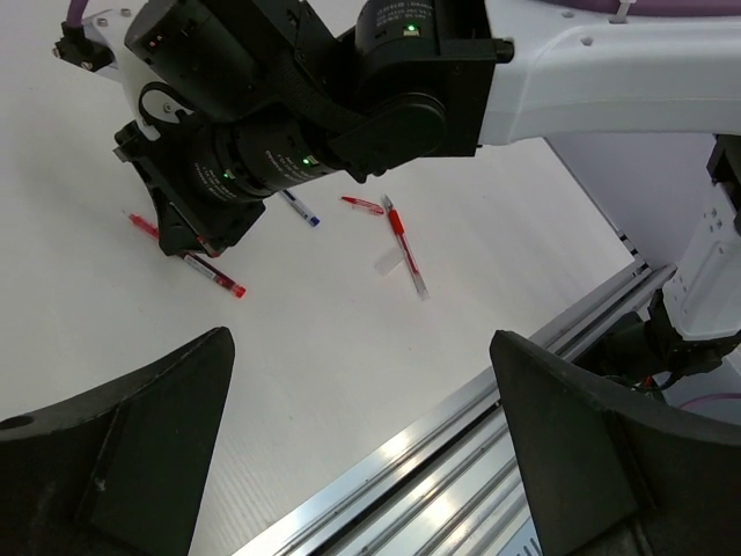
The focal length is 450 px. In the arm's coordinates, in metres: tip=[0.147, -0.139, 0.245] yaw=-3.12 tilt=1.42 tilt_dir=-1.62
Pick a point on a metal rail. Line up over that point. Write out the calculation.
Metal rail: at (486, 417)
Going straight down, the gripper lands at: (229, 456)
Offset right in the picture ≈ 0.250 m
Offset up in the picture ≈ 0.060 m
Picture right, in the arm's axes = (cos(yaw), sin(yaw)) = (cos(-3.12), sin(-3.12)) = (-1.000, -0.022)
Picture up, in the arm's axes = (-sin(yaw), cos(yaw)) = (0.022, -1.000)
Move = offset right × picture right + offset up × picture up = 0.250 × (-1.000, -0.022) + 0.060 × (0.022, -1.000) = (-0.249, -0.066) m
New position = tip + move = (0.147, -0.139) + (-0.249, -0.066) = (-0.102, -0.205) m
Length of the move = √((-0.249)² + (-0.066)²) = 0.258 m
Lined up before the move (within 0.02 m)? 0.258 ≥ 0.02, so no
